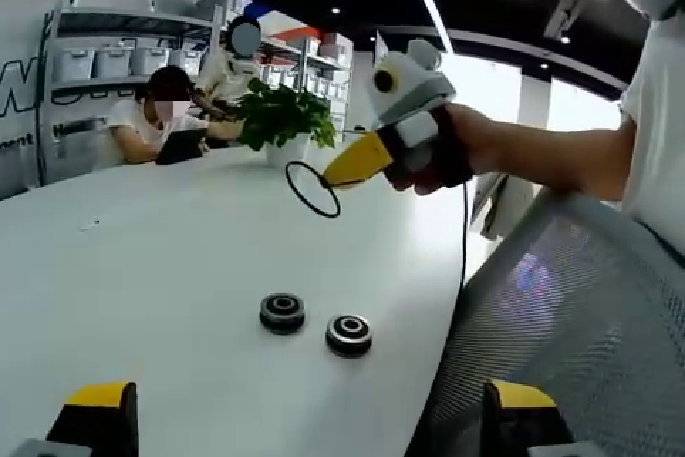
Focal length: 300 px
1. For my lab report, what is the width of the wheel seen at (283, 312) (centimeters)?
4.2cm
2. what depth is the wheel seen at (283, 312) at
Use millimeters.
273mm
